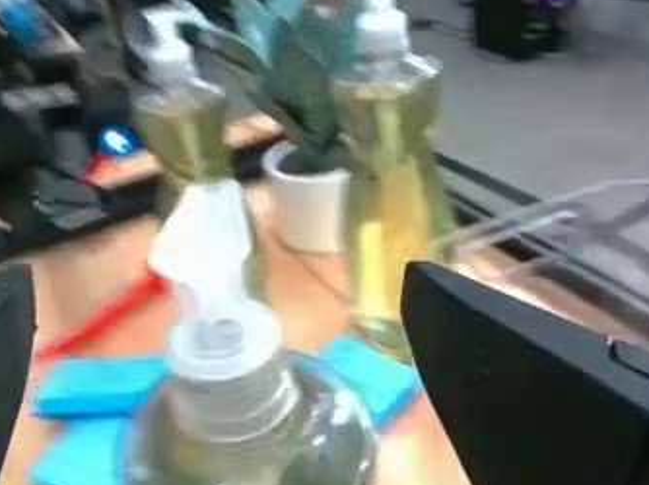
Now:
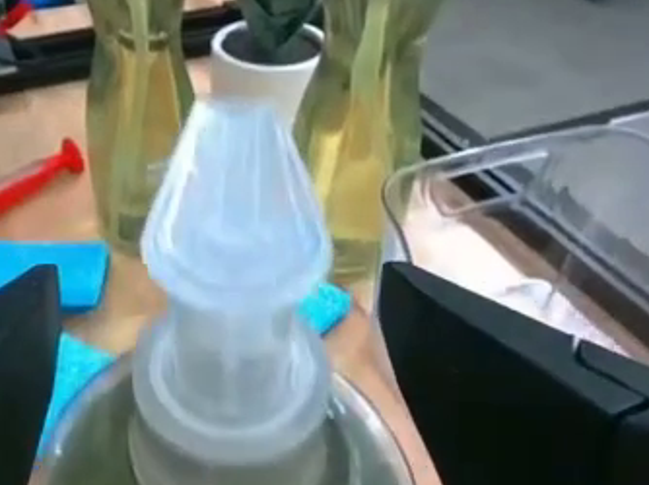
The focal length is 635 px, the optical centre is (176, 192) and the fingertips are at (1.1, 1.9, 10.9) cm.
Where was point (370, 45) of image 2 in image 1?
[385, 143]
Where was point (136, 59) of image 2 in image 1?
[194, 187]
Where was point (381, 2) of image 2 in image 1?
[388, 108]
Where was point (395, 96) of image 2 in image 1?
[421, 182]
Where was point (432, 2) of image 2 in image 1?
[431, 100]
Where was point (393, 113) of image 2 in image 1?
[424, 197]
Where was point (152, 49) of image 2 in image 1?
[206, 177]
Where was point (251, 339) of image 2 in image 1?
[222, 304]
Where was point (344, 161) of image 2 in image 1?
[390, 245]
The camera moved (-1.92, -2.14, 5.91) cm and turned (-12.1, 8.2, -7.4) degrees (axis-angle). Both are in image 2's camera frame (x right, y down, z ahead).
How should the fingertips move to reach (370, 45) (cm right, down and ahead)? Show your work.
Match in image 1: (385, 143)
Lens distortion: small
Without the rotation = (385, 143) rotated by (12.1, -8.2, 7.4) degrees = (307, 30)
Parallax in x = 307 - 370 = -63 px
Pixels from centre = 307 - 176 = 131 px
Depth = (focal length × move right - pixels from centre × move ahead) / parallax = (635 × (-1.92) - 131 × 5.91) / (-63) = (-1219.2 - 774.21) / (-63) = -1993.41 / (-63) = 31.6 cm
Right of the camera = (x - centre x) × depth / focal length = (370 - 176) × 31.6 / 635 = 9.7 cm
Down from the camera = (y - centre y) × depth / focal length = (45 - 192) × 31.6 / 635 = -7.3 cm
Offset = (right, down, depth) - fingertips = (9.7, -7.3, 31.6) - (1.1, 1.9, 10.9) = (8.6, -9.2, 20.7) cm
Between the fingers? no
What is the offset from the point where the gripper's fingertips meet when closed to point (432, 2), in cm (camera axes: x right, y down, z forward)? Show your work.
Match in image 1: (431, 100)
Lens distortion: small
Without the rotation = (431, 100) rotated by (12.1, -8.2, 7.4) degrees = (358, -6)
Parallax in x = 358 - 432 = -74 px
Pixels from centre = 358 - 176 = 182 px
Depth = (focal length × move right - pixels from centre × move ahead) / parallax = (635 × (-1.92) - 182 × 5.91) / (-74) = (-1219.2 - 1075.62) / (-74) = -2294.82 / (-74) = 31.0 cm
Right of the camera ≈ 12.7 cm
Down from the camera ≈ -9.4 cm
Offset = (right, down, depth) - fingertips = (12.7, -9.4, 31.0) - (1.1, 1.9, 10.9) = (11.6, -11.3, 20.1) cm
Between the fingers? no
